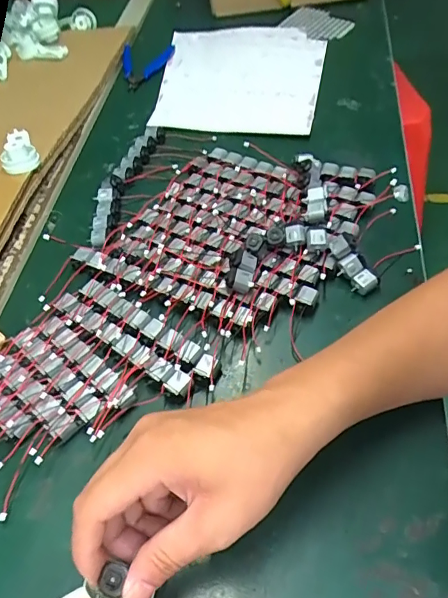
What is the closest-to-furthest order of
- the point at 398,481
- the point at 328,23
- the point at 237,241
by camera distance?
1. the point at 398,481
2. the point at 237,241
3. the point at 328,23

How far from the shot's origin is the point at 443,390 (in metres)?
0.349

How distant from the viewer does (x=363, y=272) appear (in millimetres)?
438

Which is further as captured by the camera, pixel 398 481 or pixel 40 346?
pixel 40 346

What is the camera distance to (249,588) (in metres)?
0.311

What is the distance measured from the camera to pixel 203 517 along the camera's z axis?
252 millimetres

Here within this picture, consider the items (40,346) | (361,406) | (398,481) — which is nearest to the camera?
(361,406)

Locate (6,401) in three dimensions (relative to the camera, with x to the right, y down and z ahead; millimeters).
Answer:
(-175, 82, 384)

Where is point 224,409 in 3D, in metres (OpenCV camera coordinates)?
(0.001, 0.065, 0.281)

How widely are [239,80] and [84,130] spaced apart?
0.224 metres

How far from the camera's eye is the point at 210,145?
1.899ft

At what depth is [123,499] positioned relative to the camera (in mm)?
249

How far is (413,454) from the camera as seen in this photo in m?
0.356

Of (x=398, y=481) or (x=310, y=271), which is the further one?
(x=310, y=271)

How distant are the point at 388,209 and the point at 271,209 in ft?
0.376

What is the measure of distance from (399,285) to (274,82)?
1.128 feet

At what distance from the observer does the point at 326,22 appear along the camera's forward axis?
72.7 centimetres

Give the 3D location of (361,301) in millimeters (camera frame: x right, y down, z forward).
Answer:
(128, 3, 445)

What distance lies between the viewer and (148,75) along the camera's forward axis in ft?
2.219

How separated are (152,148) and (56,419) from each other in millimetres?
346

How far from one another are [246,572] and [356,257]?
0.892ft

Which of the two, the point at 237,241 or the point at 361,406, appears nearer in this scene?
the point at 361,406

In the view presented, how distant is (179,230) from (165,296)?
3.16 inches
